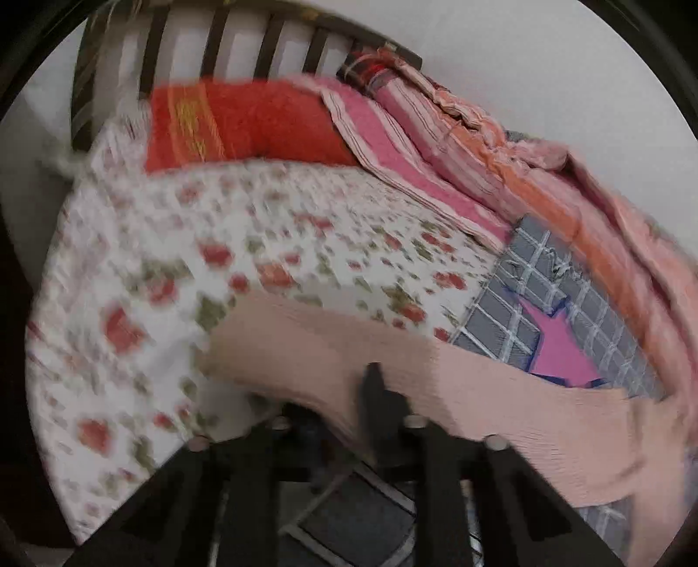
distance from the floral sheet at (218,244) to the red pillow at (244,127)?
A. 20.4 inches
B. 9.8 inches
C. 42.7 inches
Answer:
B.
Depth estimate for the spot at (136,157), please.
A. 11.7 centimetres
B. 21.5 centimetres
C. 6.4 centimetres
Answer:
B.
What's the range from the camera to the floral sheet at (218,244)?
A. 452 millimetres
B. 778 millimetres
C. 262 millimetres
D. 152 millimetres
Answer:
D.
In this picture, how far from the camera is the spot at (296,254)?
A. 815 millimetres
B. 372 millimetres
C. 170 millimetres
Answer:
C.
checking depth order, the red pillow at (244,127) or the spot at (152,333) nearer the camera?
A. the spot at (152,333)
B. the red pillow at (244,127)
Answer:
A.
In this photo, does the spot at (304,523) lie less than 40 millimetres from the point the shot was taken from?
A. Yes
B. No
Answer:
B.
